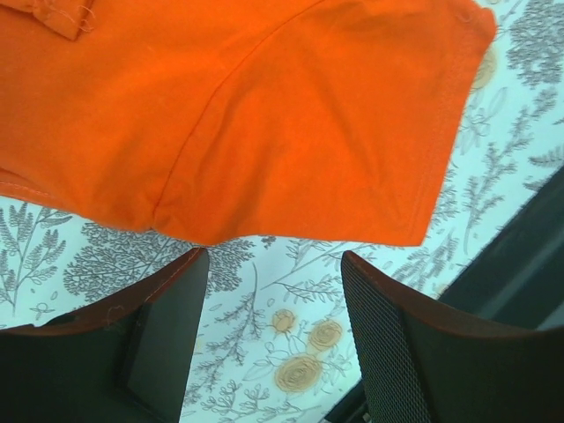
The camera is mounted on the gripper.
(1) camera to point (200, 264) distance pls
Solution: 13.8 centimetres
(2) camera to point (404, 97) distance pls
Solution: 21.3 centimetres
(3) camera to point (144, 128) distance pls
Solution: 18.6 centimetres
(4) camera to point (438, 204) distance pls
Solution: 25.0 centimetres
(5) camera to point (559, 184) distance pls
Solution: 26.9 centimetres
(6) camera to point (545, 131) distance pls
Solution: 24.8 centimetres
